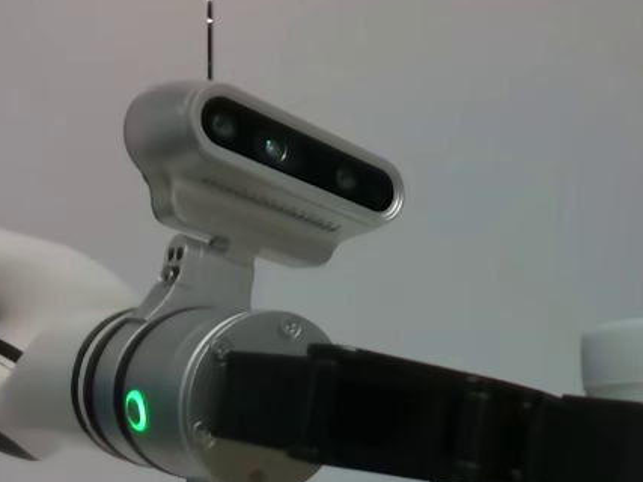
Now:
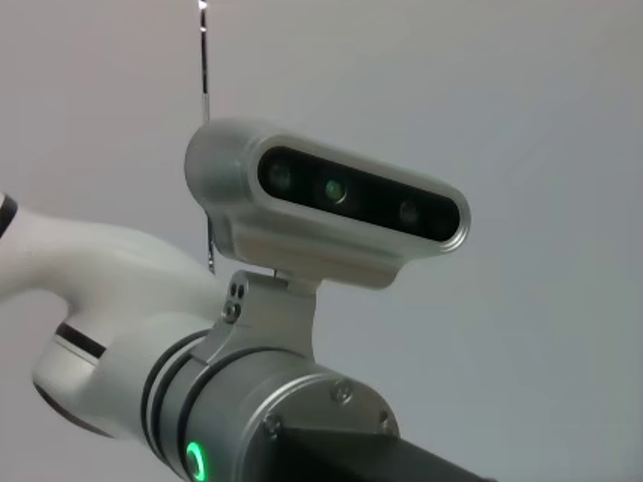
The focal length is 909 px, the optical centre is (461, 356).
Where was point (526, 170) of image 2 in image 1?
[535, 171]
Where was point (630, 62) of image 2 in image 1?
out of view
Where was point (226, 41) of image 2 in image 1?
[232, 32]
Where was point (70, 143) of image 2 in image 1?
[70, 132]
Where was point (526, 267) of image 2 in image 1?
[533, 269]
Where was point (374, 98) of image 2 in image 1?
[381, 93]
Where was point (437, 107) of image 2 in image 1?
[445, 104]
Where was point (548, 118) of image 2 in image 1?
[559, 118]
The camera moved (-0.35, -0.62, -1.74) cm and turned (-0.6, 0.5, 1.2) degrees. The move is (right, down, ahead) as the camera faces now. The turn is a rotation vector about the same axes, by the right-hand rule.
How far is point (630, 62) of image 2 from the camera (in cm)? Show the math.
Match in image 1: out of view, so can't triangulate
Depth by eye ~ 81.9 cm
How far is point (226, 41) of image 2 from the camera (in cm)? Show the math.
Match in image 1: (232, 32)
Lens distortion: small
With the camera's turn undone = (232, 32) rotated by (0.6, -0.5, -1.2) degrees = (216, 25)
Parallax in y = 25 - 41 = -16 px
Pixels from centre = 25 - 356 = -331 px
Depth = (focal length * move down - pixels from centre * move ahead) / parallax = (909 * (-0.62) - (-331) * (-1.74)) / (-16) = (-563.58 - 575.94) / (-16) = -1139.52 / (-16) = 71.2 cm
